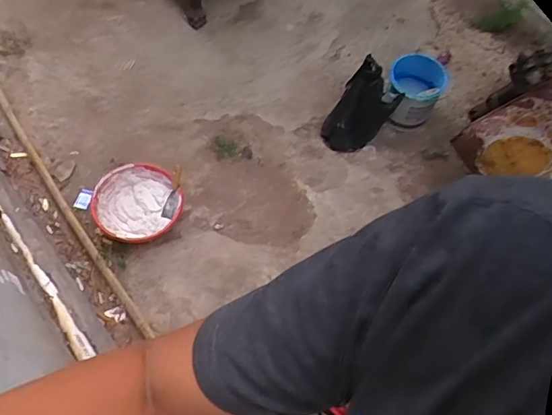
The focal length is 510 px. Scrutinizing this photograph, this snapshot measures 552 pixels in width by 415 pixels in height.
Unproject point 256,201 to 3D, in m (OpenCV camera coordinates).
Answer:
(-0.063, -0.018, 1.629)

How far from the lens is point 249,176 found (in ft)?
5.505

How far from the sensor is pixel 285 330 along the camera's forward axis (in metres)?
0.286

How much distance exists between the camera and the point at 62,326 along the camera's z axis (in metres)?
1.367

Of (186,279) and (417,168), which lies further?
(417,168)

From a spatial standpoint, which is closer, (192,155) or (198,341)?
(198,341)

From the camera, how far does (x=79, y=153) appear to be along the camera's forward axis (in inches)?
65.68

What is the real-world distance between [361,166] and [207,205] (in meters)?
0.544

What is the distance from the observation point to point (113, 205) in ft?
5.116

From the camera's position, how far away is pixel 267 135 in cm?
174.6

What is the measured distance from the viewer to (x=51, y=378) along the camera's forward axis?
0.308 m

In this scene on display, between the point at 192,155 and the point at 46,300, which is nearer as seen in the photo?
the point at 46,300

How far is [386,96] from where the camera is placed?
1651 millimetres

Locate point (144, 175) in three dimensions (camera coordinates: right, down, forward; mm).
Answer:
(-412, -100, 1596)

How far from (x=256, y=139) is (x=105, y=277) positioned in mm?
661

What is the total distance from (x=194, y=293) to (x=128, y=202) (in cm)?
35.8

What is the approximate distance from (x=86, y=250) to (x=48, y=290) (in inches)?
6.08

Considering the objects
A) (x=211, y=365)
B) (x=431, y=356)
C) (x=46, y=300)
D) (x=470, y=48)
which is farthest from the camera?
(x=470, y=48)

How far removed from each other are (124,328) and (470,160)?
1080mm

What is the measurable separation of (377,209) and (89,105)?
1.030 meters

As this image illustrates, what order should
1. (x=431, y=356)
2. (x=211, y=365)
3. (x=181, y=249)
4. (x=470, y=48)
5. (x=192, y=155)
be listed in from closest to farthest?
(x=431, y=356) → (x=211, y=365) → (x=181, y=249) → (x=192, y=155) → (x=470, y=48)

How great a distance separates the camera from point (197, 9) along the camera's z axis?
1.932 metres

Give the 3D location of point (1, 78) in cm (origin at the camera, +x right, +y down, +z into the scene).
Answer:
(-95.0, -44.6, 176.6)
